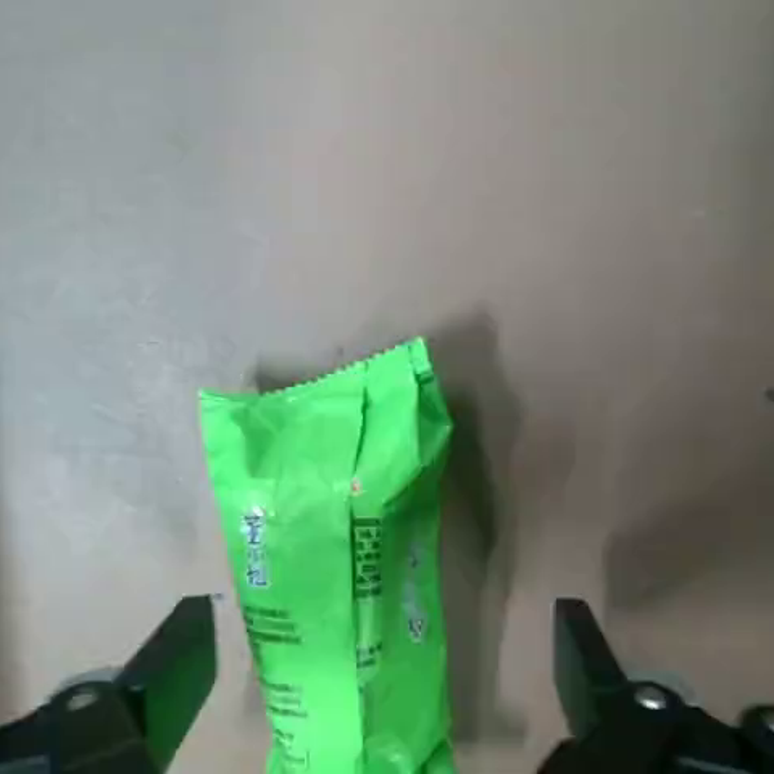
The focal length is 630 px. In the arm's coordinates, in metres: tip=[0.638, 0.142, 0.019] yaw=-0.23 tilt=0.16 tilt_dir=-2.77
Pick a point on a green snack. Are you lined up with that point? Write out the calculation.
Green snack: at (332, 532)
Spot straight below the gripper: (389, 608)
Error right in the picture ≈ -0.006 m
Error up in the picture ≈ 0.031 m
Picture right, in the arm's axes = (cos(yaw), sin(yaw)) = (cos(-0.23), sin(-0.23)) = (0.974, -0.228)
Picture up, in the arm's axes = (-sin(yaw), cos(yaw)) = (0.228, 0.974)
Move = error right · picture right + error up · picture up = -0.006 · (0.974, -0.228) + 0.031 · (0.228, 0.974) = (0.001, 0.032) m
Goal = tip + move = (0.638, 0.142) + (0.001, 0.032) = (0.639, 0.174) m
Distance to move = √(0.001² + 0.032²) = 0.032 m
Lined up (within 0.02 m)? 0.032 ≥ 0.02, so no
